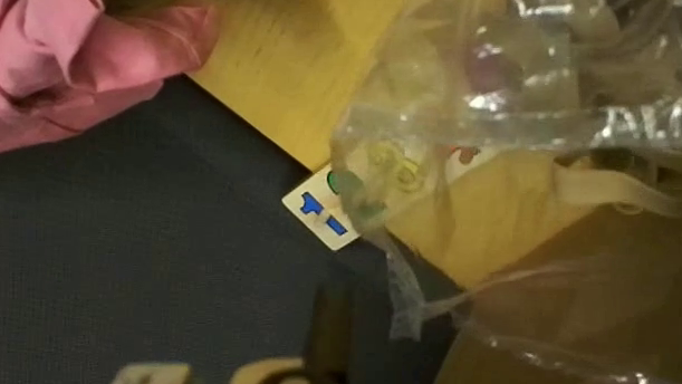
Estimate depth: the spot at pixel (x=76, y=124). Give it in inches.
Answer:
18.1
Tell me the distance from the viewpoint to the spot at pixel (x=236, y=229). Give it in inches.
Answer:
21.5
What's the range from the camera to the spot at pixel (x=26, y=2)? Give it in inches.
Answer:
13.6
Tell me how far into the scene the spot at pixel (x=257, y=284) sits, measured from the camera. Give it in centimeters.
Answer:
53.6
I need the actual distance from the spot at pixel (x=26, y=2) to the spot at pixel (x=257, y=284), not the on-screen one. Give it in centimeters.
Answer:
24.5
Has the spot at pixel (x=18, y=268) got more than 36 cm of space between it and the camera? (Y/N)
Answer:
Y
